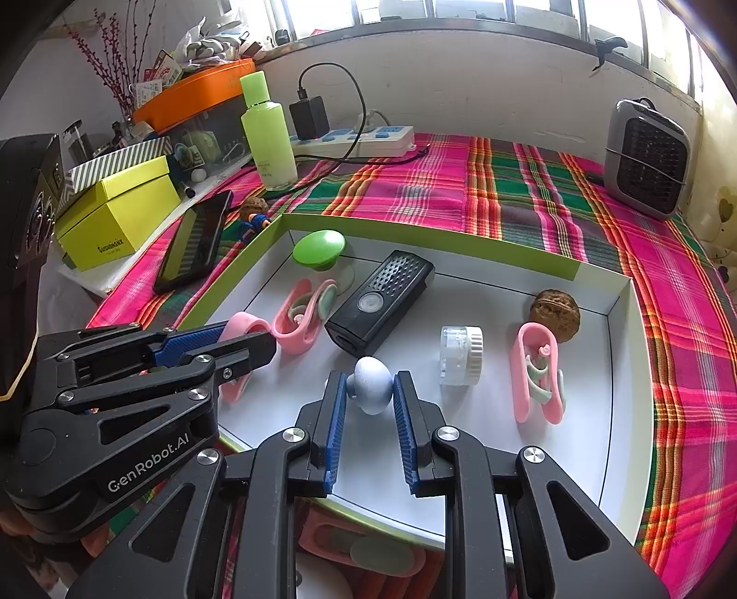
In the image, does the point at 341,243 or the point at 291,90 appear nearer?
the point at 341,243

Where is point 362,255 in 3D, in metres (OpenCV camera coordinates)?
(-0.002, -0.037, 0.194)

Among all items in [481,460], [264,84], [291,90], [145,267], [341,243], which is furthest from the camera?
[291,90]

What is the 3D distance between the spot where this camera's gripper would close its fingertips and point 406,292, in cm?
5.2

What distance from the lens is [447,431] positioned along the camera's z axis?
0.08 metres

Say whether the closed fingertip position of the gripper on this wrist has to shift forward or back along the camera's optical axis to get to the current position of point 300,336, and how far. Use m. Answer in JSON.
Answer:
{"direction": "forward", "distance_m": 0.019}

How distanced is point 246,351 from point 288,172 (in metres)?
0.27

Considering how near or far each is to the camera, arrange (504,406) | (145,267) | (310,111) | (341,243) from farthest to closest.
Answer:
(310,111), (145,267), (341,243), (504,406)

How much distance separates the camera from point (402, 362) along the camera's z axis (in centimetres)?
14.5

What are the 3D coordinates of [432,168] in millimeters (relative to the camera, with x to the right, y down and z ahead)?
(77, -164, 296)

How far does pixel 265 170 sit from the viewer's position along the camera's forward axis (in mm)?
297

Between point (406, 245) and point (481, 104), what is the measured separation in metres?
0.42

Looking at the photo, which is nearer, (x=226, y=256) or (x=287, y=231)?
(x=287, y=231)

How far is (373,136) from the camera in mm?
335

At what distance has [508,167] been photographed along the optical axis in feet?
0.94

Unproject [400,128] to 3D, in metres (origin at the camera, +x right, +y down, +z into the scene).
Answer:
(0.049, -0.260, 0.346)

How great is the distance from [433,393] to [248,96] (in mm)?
342

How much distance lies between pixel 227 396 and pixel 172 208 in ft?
1.38

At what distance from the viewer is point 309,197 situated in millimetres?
289

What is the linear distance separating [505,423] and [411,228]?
0.12 m

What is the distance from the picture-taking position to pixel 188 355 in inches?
4.04

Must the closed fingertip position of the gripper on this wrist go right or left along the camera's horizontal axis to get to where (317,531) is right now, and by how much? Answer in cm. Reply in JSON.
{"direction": "left", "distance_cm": 2.0}

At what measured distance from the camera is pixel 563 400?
101 mm

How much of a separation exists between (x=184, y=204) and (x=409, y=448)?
50.2cm

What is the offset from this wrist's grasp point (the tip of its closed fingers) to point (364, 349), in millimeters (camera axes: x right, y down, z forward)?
(-2, -18, 3)

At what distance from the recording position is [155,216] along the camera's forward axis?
35.1 centimetres

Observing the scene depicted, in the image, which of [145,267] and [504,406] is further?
[145,267]
